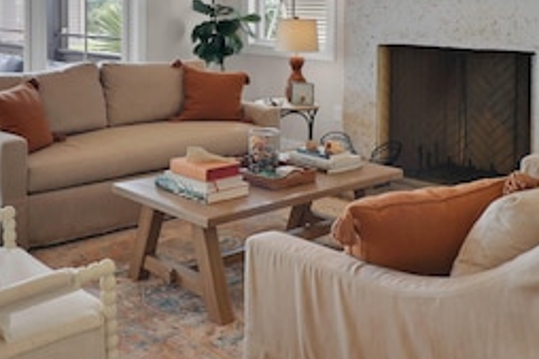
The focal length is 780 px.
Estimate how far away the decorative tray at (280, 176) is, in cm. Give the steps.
Edge pixels: (245, 180), (316, 173)
Actual span ≈ 31.9 cm
Apparent span = sqrt((316 - 245)^2 + (180 - 173)^2) = 71 px
Distance from the camera = focal length * actual span / apparent span = 780 * 31.9 / 71 = 350.5 cm
